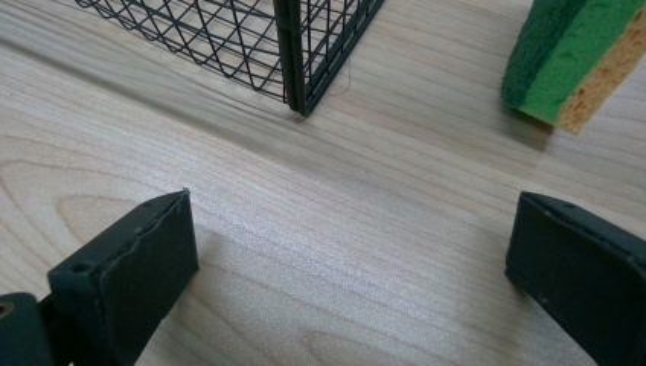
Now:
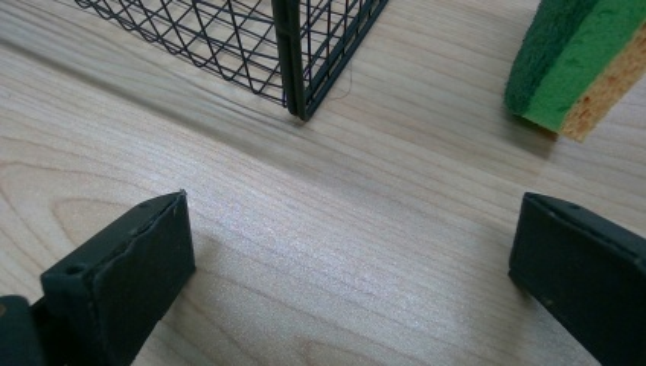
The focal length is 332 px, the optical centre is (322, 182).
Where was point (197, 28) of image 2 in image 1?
[198, 25]
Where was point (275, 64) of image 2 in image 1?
[274, 61]
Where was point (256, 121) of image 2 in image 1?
[257, 117]
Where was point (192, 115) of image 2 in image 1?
[194, 112]
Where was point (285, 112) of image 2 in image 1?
[286, 108]
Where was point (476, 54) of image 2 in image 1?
[472, 50]
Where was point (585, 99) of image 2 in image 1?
[580, 92]
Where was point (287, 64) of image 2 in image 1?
[288, 60]
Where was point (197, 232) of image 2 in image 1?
[200, 226]
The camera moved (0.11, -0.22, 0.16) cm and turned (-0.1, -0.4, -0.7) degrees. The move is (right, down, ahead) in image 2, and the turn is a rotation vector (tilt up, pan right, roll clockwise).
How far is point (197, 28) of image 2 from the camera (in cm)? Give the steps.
Match in image 1: (198, 25)
Lens distortion: small
Without the rotation = (198, 25) rotated by (0.1, 0.4, 0.7) degrees = (202, 23)
Disparity in x = 202 - 197 = 5 px, too small to triangulate
Depth ≈ 14.0 cm
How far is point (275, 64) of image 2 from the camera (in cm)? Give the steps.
Match in image 1: (274, 61)
Lens distortion: small
Without the rotation = (274, 61) rotated by (0.1, 0.4, 0.7) degrees = (278, 60)
Disparity in y = 60 - 64 = -4 px, too small to triangulate
Depth ≈ 13.0 cm
